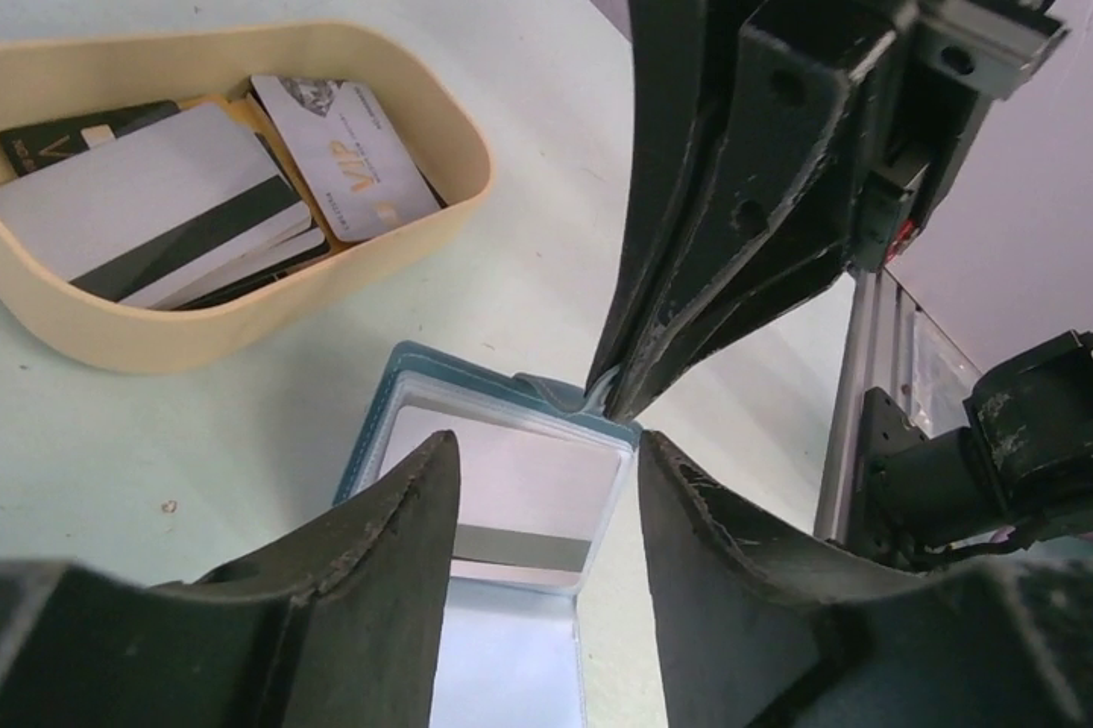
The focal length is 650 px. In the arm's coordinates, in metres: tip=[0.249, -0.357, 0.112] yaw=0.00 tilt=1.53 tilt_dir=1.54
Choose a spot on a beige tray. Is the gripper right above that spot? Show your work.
Beige tray: at (12, 84)
Spot straight below the gripper: (378, 574)
Gap right in the image: about -0.148 m
Gap up in the image: about 0.112 m
Image right, in the arm's axes = (cos(yaw), sin(yaw)) = (cos(0.00), sin(0.00)) = (1.000, 0.000)
Image up, in the arm's axes = (-sin(yaw), cos(yaw)) = (0.000, 1.000)
Move = gap right * image right + gap up * image up = -0.148 * (1.000, 0.000) + 0.112 * (0.000, 1.000) = (-0.148, 0.112) m
Goal = tip + move = (0.249, -0.357) + (-0.148, 0.112) = (0.101, -0.245) m
Length of the move = sqrt((-0.148)^2 + 0.112^2) = 0.186 m
Lined up (within 0.02 m)? 0.186 >= 0.02, so no
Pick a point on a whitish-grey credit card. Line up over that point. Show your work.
Whitish-grey credit card: at (374, 196)
Spot straight below the gripper: (378, 574)
Gap right in the image: about -0.036 m
Gap up in the image: about 0.144 m
Image right, in the arm's axes = (cos(yaw), sin(yaw)) = (cos(0.00), sin(0.00)) = (1.000, 0.000)
Image up, in the arm's axes = (-sin(yaw), cos(yaw)) = (0.000, 1.000)
Move = gap right * image right + gap up * image up = -0.036 * (1.000, 0.000) + 0.144 * (0.000, 1.000) = (-0.036, 0.144) m
Goal = tip + move = (0.249, -0.357) + (-0.036, 0.144) = (0.213, -0.213) m
Length of the move = sqrt((-0.036)^2 + 0.144^2) = 0.148 m
Lined up before moving (within 0.02 m)? 0.148 >= 0.02, so no
